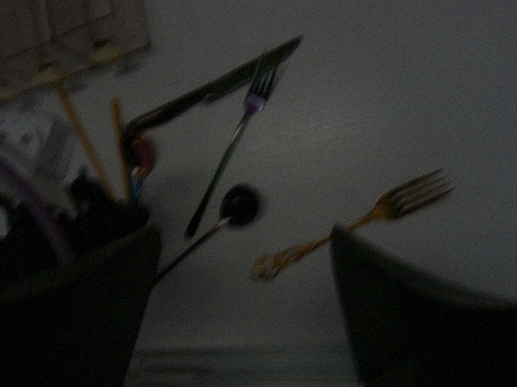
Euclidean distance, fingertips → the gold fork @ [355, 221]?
Roughly 185 mm.
